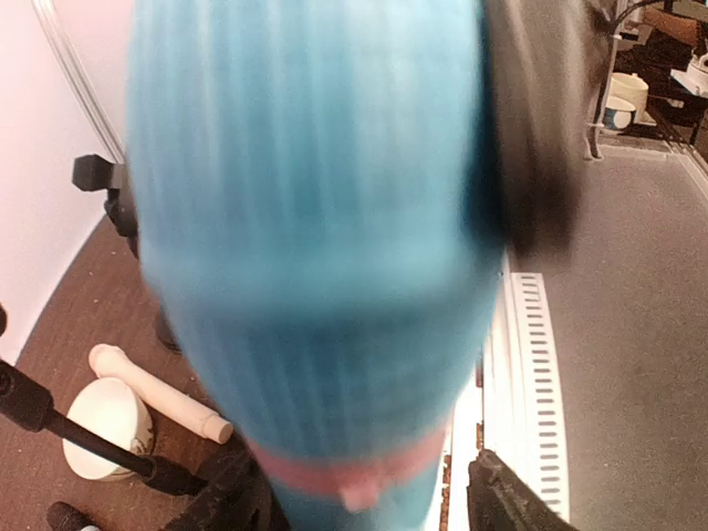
Operator: Checking: how far is point <479, 429> from my camera right now?
Robot: 32 cm
Operator: Range to point <680, 198>?
Robot: 46 cm
Operator: Determine whether point <60, 458> is located at a distance greater than 20 cm from the camera. Yes or no?
Robot: yes
Operator: Which of the two, point <77, 325> or point <623, 302>, is further from the camera?
Robot: point <77, 325>
